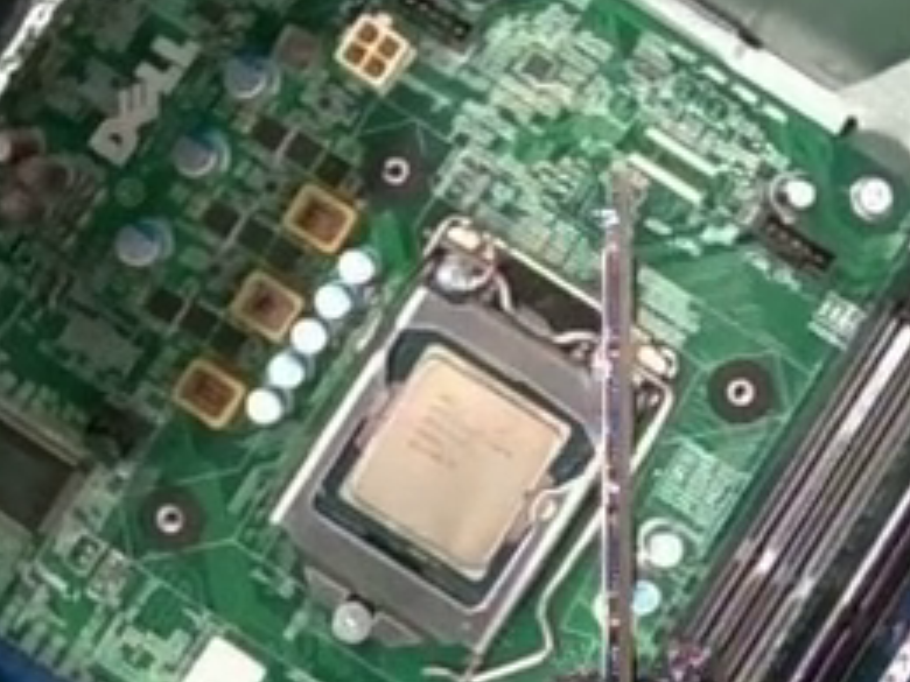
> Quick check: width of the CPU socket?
I'd put it at 4.6 centimeters.
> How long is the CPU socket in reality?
6.7 centimeters, roughly.
